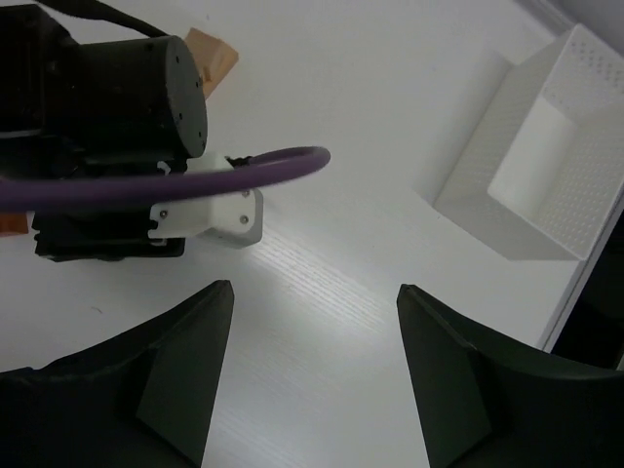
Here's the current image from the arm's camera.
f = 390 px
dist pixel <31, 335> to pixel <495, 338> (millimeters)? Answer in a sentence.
Pixel <495, 338> lies at a distance from pixel <31, 335> of about 408 mm.
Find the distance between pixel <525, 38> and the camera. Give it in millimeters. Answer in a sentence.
Judging by eye, pixel <525, 38> is 471 mm from the camera.
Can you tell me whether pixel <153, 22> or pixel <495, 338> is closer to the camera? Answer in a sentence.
Looking at pixel <153, 22> and pixel <495, 338>, what sits nearer the lens is pixel <495, 338>.
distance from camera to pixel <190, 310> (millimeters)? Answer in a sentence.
The estimated depth of pixel <190, 310> from the camera is 112 mm.
